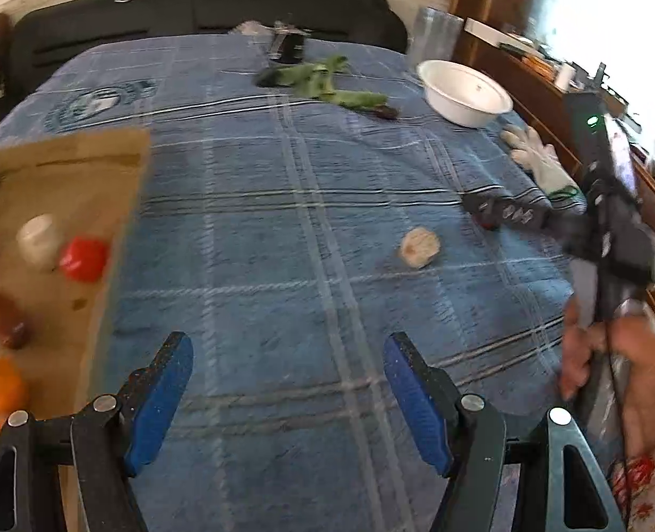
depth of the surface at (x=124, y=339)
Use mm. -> 154
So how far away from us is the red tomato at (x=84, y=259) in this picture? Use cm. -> 15.1
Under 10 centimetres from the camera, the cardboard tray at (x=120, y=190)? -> No
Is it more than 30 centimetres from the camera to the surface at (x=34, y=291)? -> No
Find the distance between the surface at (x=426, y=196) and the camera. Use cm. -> 28.8
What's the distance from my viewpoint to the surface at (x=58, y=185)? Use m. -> 0.204
